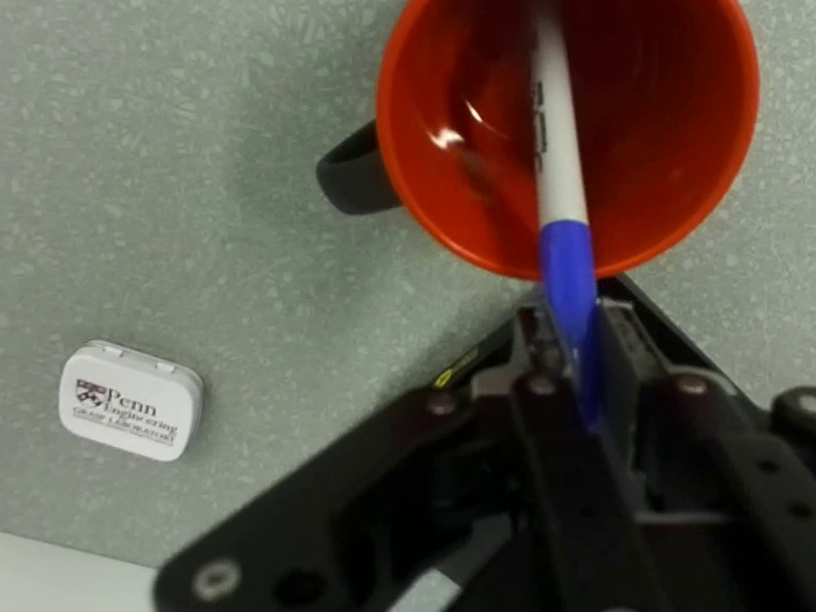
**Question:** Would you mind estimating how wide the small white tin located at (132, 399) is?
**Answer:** Approximately 0.063 metres.

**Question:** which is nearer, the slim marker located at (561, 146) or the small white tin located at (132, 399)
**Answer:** The slim marker.

